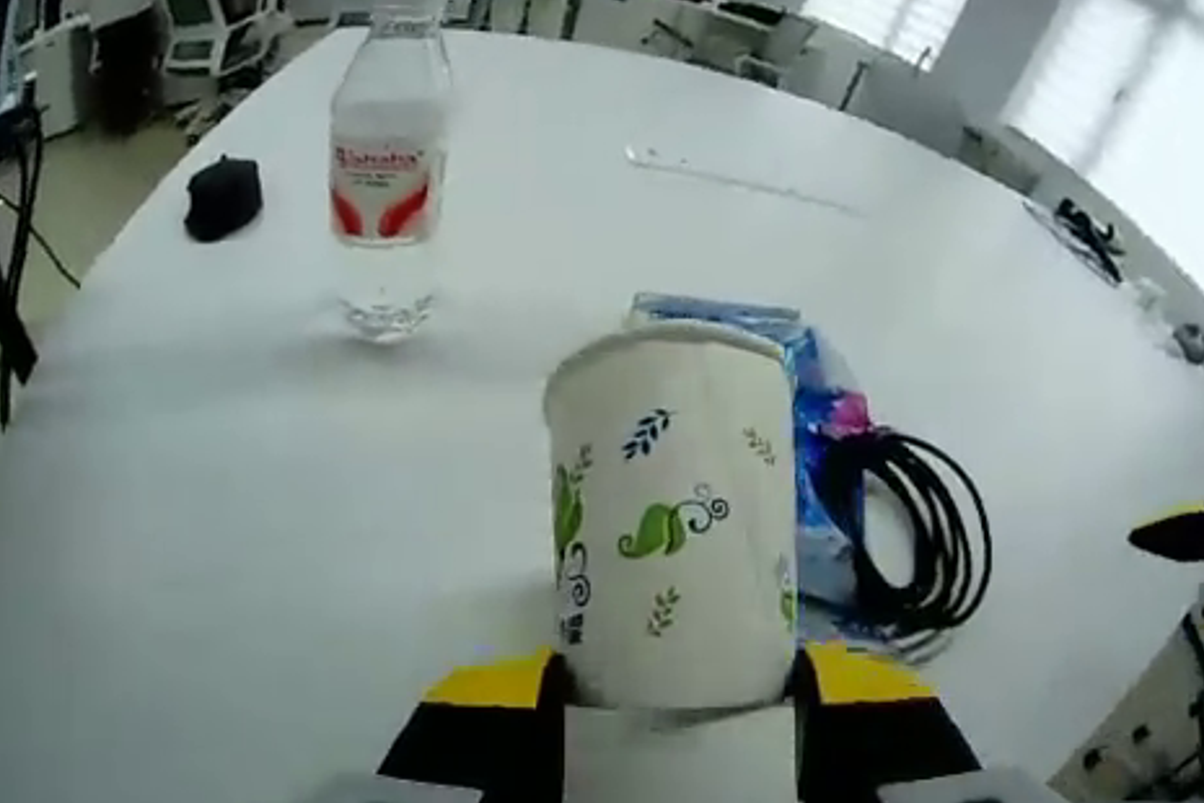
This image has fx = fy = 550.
In the image, does the paper cup seen at (669, 415) appear up or down from the plastic bottle seen at (392, 104)? Answer: down
In the photo, is the plastic bottle seen at (392, 104) further right or further left than the paper cup seen at (669, 415)? Answer: left
Compared with 3 in, is the paper cup seen at (669, 415) wider? Answer: no
does moving the plastic bottle seen at (392, 104) to the paper cup seen at (669, 415) mean bringing it closer to the camera or farther from the camera? Answer: closer
